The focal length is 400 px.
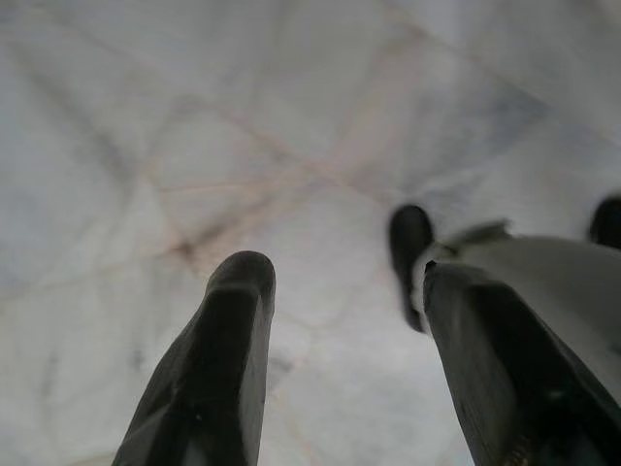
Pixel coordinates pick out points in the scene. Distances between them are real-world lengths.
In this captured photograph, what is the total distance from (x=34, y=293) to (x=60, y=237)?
125mm

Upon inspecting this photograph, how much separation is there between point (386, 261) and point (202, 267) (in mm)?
301

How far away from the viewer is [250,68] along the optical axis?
60.0 cm

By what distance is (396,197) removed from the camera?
60.5cm

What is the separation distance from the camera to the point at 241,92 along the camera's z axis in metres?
0.605

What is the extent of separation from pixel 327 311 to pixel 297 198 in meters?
0.188

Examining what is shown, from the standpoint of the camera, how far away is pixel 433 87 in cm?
58.2

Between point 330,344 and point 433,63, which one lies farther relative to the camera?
point 330,344

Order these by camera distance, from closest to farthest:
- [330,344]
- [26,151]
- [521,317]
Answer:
[521,317] < [330,344] < [26,151]

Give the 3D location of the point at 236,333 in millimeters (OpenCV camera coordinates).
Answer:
(-13, 17, 64)

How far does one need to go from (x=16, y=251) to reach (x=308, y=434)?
2.076ft

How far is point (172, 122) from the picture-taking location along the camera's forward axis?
0.624 meters

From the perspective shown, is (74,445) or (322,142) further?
(74,445)

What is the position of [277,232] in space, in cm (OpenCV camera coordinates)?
(-5.7, 0.2, 62.8)

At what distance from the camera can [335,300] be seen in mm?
631

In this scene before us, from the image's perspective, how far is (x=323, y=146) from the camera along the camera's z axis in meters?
0.605

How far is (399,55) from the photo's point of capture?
0.579 metres

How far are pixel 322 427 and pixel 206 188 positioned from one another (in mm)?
445

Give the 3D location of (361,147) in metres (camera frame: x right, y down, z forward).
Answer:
(0.074, -0.130, 0.601)

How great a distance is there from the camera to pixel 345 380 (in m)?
0.645

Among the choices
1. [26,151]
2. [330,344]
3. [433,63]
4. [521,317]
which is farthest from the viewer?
[26,151]

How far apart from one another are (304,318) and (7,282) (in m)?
0.573

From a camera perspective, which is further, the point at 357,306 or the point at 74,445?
the point at 74,445
